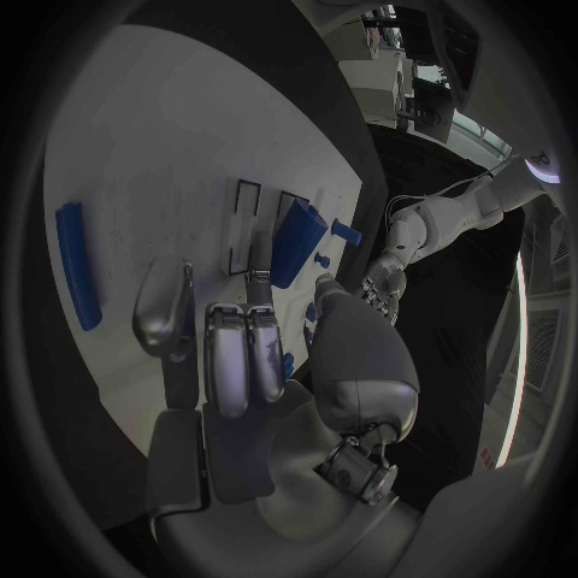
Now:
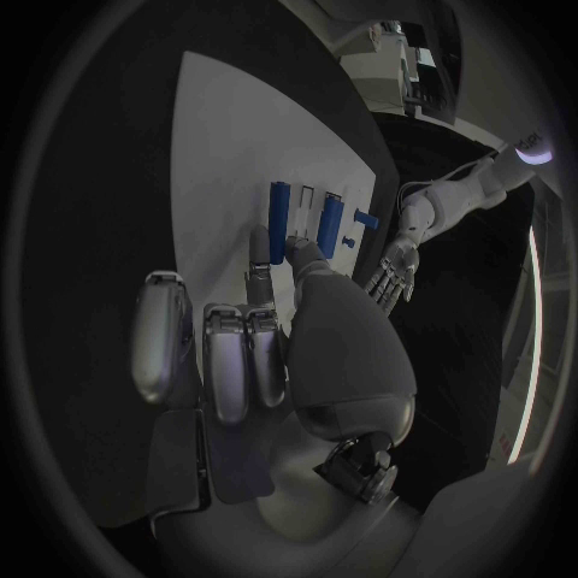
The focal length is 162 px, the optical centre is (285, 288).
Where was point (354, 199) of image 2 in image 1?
[332, 207]
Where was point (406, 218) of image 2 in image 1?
[394, 235]
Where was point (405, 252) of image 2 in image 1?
[390, 273]
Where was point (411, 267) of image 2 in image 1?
[395, 292]
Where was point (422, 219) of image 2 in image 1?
[412, 238]
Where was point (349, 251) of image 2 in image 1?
[324, 270]
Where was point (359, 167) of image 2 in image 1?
[341, 169]
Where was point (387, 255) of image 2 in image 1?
[369, 275]
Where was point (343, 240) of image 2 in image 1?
[316, 257]
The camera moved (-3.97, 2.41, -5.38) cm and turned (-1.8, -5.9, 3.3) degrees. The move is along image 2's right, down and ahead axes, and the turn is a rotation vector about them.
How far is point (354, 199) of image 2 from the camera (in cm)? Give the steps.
In image 1: (332, 207)
Lens distortion: too large to triangulate
Depth by eye: about 25.5 cm
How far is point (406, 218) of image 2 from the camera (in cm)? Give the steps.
In image 1: (394, 235)
Lens distortion: too large to triangulate
Depth by eye: about 34.3 cm
